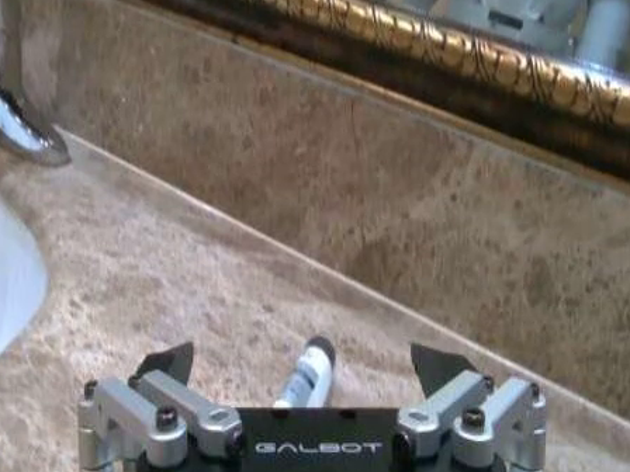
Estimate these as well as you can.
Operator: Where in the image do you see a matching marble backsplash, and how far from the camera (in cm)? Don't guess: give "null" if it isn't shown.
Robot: <290, 165>, 41.8 centimetres
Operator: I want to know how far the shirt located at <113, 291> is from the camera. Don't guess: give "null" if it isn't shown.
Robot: null
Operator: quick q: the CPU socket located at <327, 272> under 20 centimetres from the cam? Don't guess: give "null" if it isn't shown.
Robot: null
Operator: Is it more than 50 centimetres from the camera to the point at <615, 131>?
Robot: Nope
